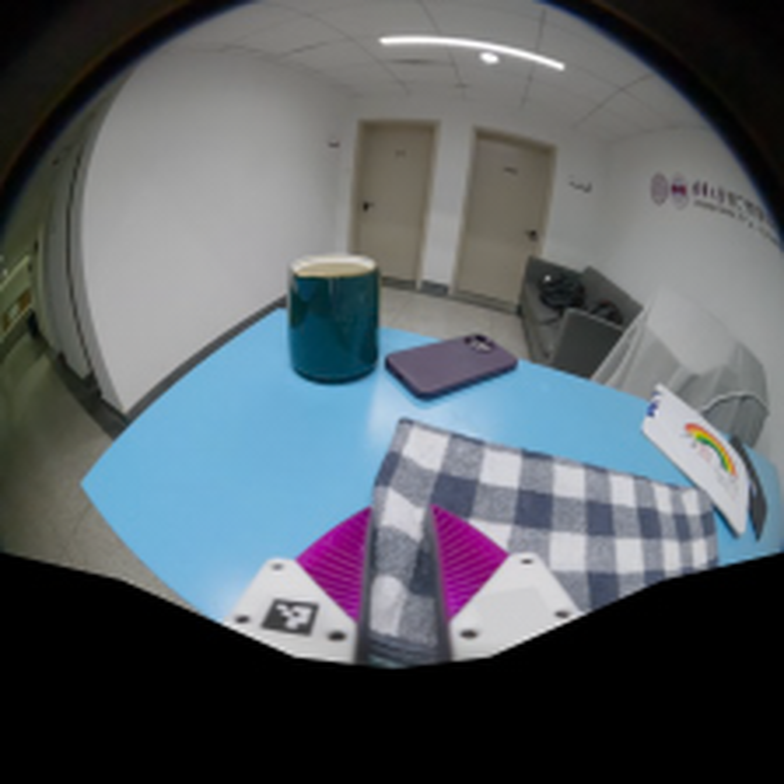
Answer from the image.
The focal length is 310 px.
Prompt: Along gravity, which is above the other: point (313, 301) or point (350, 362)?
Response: It's point (313, 301).

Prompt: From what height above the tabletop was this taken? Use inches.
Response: The camera is at 7.6in.

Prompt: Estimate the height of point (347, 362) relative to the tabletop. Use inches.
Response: Its height is 0.9in.

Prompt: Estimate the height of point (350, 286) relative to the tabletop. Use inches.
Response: Its height is 4.0in.

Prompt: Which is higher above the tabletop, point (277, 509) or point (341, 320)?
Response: It's point (341, 320).

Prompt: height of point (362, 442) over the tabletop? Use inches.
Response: Its height is 0.0in.

